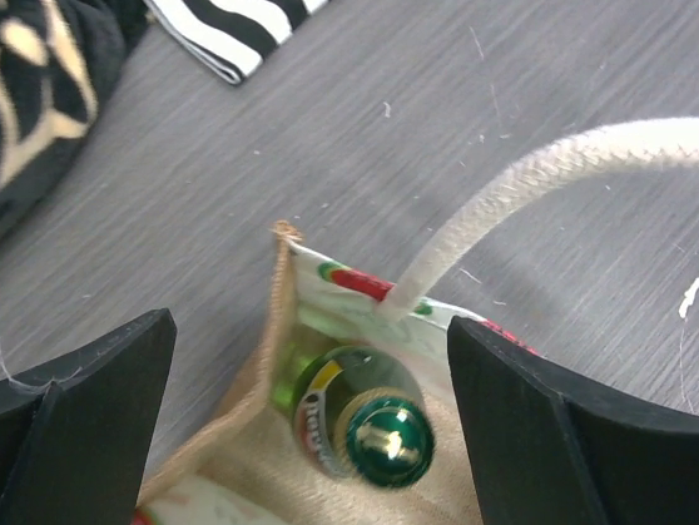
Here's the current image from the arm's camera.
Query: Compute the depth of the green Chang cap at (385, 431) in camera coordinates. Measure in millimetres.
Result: around 132 millimetres
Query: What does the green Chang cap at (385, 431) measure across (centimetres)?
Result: around 2.7 centimetres
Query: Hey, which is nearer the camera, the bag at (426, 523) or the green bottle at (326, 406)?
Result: the green bottle
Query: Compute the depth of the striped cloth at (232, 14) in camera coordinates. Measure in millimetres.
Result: around 364 millimetres
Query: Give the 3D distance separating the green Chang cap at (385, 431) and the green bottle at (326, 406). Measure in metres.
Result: around 0.058 metres
